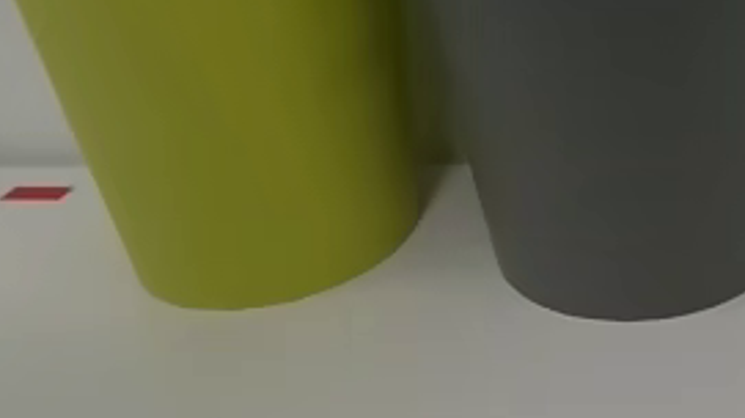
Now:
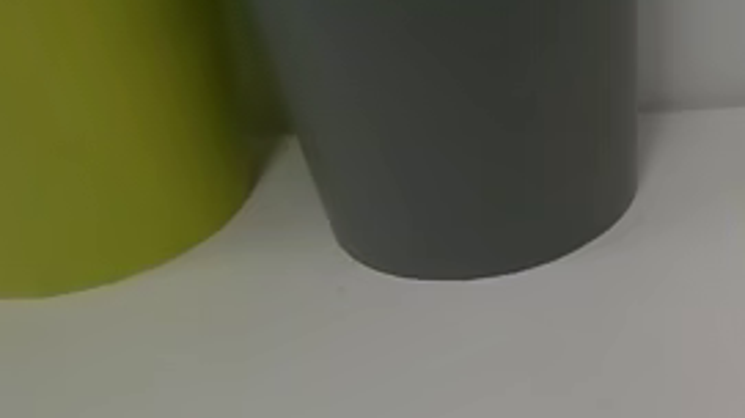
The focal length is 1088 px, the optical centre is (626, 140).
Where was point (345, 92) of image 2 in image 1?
[525, 137]
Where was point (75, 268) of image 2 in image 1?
[261, 285]
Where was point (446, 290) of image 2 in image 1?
[608, 330]
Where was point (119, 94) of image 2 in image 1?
[312, 127]
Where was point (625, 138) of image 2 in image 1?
out of view
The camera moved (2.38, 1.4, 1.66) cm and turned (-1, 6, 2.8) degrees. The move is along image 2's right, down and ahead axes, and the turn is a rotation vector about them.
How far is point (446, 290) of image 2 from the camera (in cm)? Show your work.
Match in image 1: (608, 330)
Lens distortion: small
With the camera's turn undone = (608, 330) rotated by (1, -6, -2.8) degrees = (503, 315)
Shift in x = 503 - 446 = 57 px
Pixels from centre = 503 - 626 = -123 px
Depth = (focal length · move right - pixels from centre · move ahead) / shift = (1088 · 2.38 - (-123) · 1.66) / 57 = (2589.44 - (-204.18)) / 57 = 2793.62 / 57 = 49.0 cm
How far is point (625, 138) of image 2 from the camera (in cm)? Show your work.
Match in image 1: out of view, so can't triangulate
Estimated depth ≈ 52.6 cm
